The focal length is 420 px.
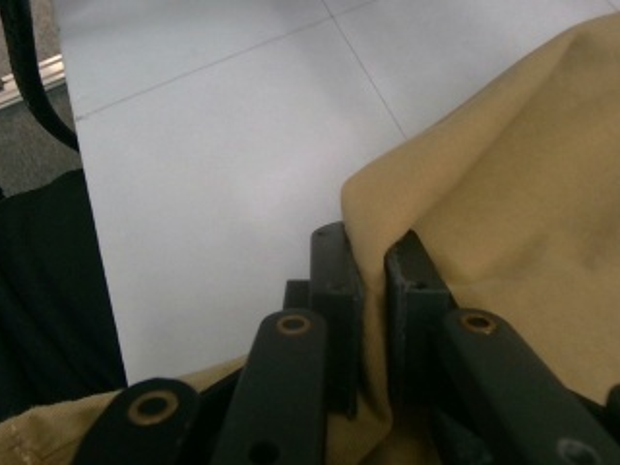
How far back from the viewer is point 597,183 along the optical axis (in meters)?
0.10

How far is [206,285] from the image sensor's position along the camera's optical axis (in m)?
0.13

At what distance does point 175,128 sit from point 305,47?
58mm

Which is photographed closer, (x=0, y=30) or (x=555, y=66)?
(x=555, y=66)

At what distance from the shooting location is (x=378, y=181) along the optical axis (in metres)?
0.10

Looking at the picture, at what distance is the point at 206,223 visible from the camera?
0.459 feet

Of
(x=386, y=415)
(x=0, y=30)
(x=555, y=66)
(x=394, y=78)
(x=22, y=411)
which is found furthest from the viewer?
(x=0, y=30)

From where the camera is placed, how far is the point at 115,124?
15.9 cm

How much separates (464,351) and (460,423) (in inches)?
0.51

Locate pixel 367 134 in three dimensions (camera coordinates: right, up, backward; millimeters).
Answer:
(20, 34, -144)

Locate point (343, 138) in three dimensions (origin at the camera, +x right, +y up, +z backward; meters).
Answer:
(0.012, 0.032, -0.145)

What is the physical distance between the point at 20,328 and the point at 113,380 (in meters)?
0.06

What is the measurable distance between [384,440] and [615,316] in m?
0.06

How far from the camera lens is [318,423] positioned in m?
0.05

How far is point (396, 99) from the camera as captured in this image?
0.484 feet

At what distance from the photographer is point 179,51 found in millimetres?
169

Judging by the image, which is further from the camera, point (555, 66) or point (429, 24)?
point (429, 24)

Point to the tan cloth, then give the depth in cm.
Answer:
[533, 194], 10.5 cm
